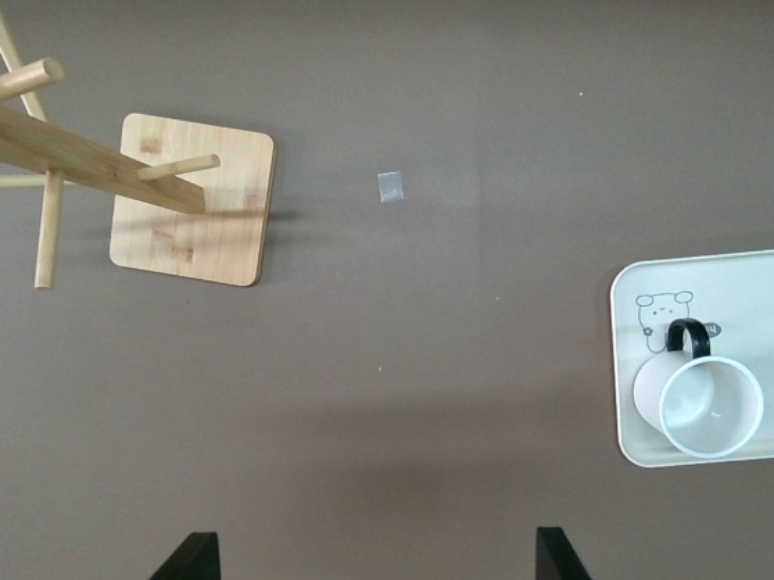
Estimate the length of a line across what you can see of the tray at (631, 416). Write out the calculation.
True size ≈ 22.1 cm
Opposite edges: (728, 254), (745, 459)
Size in the image = √((745 − 728)² + (459 − 254)²) = 206 px
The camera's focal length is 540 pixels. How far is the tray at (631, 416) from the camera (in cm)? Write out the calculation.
Distance from the camera = focal length × true size ÷ size in the image = 540 × 22.1 ÷ 206 = 57.9 cm
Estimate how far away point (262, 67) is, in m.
0.56
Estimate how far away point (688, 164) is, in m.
0.55
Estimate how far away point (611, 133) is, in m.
0.55
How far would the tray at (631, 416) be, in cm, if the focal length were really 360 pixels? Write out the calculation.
Distance from the camera = focal length × true size ÷ size in the image = 360 × 22.1 ÷ 206 = 38.6 cm
